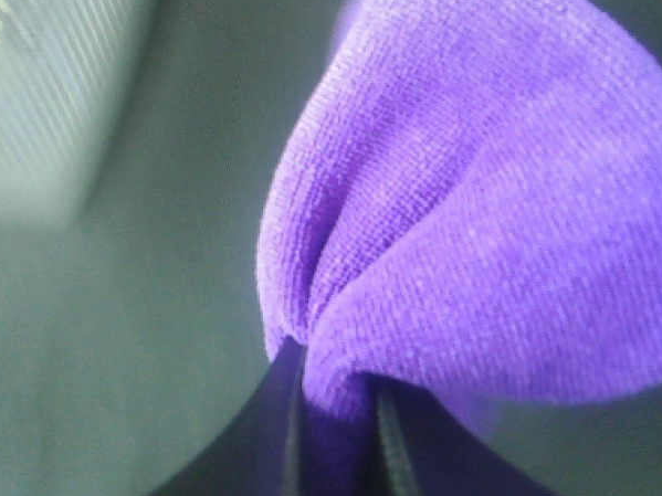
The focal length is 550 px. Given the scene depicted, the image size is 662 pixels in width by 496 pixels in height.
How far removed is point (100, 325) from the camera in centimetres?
43.4

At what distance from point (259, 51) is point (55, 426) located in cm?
33.1

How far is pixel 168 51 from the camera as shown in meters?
0.446

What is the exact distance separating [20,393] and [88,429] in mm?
87

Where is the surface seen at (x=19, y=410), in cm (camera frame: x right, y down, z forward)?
(-25.7, 13.4, 46.4)

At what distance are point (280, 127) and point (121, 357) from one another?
20.8 cm

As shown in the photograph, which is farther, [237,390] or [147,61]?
[147,61]

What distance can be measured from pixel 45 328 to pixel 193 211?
6.96 inches

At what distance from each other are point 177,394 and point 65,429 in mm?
118

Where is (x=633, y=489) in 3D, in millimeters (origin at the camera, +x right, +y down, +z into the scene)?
(141, 113, 264)

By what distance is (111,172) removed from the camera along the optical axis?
45.6 centimetres

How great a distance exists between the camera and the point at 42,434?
44.9 centimetres

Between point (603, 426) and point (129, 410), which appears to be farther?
point (129, 410)

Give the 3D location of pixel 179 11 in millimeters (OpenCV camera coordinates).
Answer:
(-123, -192, 447)

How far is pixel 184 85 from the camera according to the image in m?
0.431

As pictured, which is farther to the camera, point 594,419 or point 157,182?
point 157,182

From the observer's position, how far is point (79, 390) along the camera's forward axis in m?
0.436

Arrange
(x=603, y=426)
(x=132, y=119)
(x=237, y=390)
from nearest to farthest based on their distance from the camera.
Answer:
1. (x=603, y=426)
2. (x=237, y=390)
3. (x=132, y=119)

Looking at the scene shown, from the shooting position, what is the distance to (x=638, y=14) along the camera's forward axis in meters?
0.297

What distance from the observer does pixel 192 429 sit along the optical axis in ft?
1.244

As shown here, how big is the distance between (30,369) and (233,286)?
21.5 cm

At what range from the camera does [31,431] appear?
45.5cm

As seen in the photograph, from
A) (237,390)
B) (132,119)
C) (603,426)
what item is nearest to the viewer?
(603,426)
